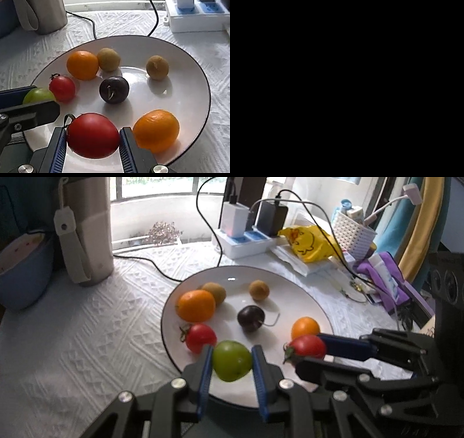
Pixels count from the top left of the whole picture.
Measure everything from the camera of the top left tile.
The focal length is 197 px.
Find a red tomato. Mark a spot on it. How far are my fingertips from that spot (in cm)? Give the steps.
Where the fingertips would meet: at (93, 134), depth: about 12.9 cm
Red tomato: at (93, 135), depth: about 11.1 cm
Forward = object depth - fingertip depth = 11.1 - 12.9 = -1.8 cm
Right of the fingertips: about 0.0 cm
Down from the fingertips: about -0.4 cm
Total distance = sqrt(forward^2 + right^2 + down^2) = sqrt((-1.8)^2 + 0.0^2 + (-0.4)^2) = 1.8 cm
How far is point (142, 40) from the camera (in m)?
0.22
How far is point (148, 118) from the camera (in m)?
0.14
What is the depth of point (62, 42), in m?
0.32
